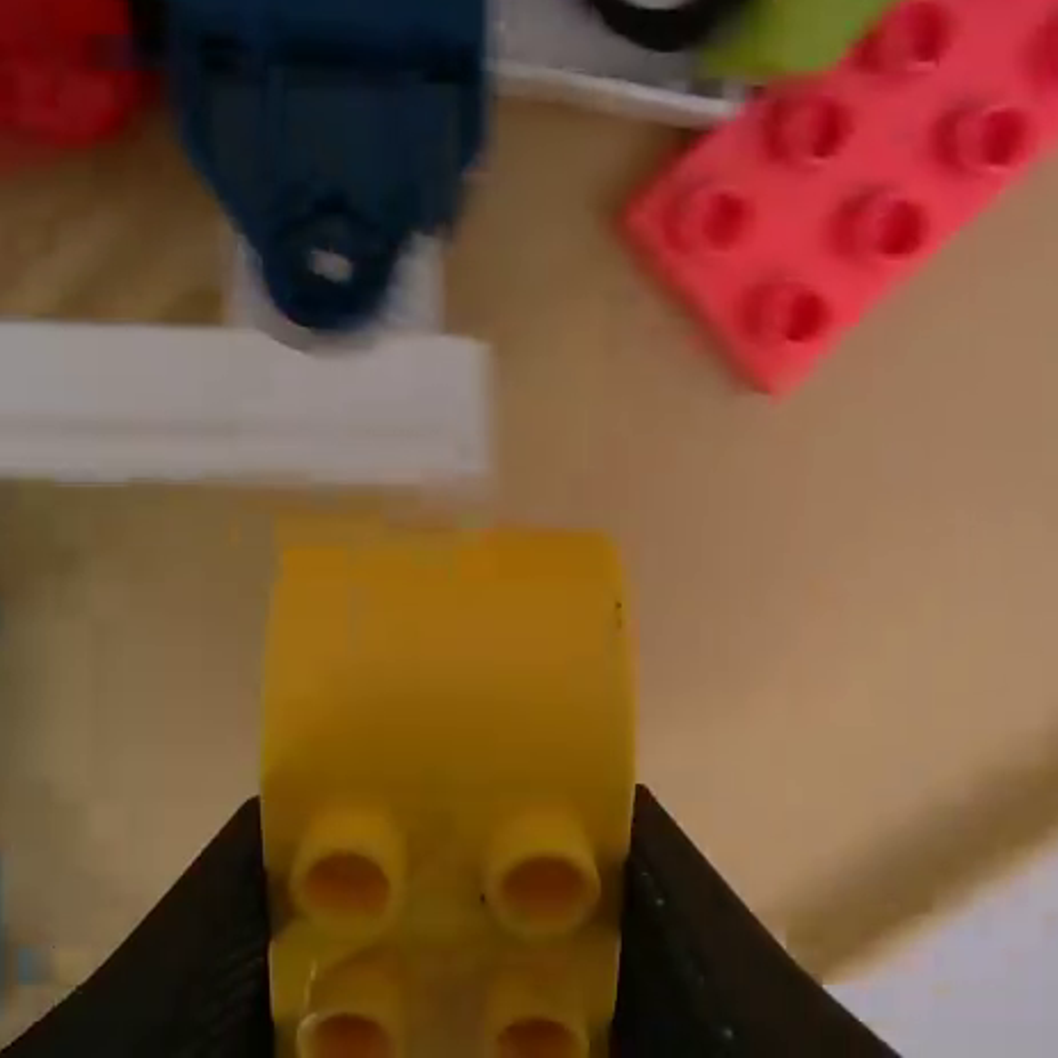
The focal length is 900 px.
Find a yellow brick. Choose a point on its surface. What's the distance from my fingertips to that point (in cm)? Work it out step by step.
Where the fingertips would meet: pixel (444, 842), depth: about 9.5 cm
Yellow brick: pixel (451, 672), depth: about 7.5 cm
Forward = object depth - fingertip depth = 7.5 - 9.5 = -2.0 cm
Right of the fingertips: about 0.0 cm
Down from the fingertips: about -2.1 cm
Total distance = sqrt(forward^2 + right^2 + down^2) = sqrt((-2.0)^2 + 0.0^2 + (-2.1)^2) = 2.9 cm
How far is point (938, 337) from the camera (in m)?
0.131
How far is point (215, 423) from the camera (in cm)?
9.4
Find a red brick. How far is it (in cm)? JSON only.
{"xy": [890, 179], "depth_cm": 11.4}
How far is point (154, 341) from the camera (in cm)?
9.4
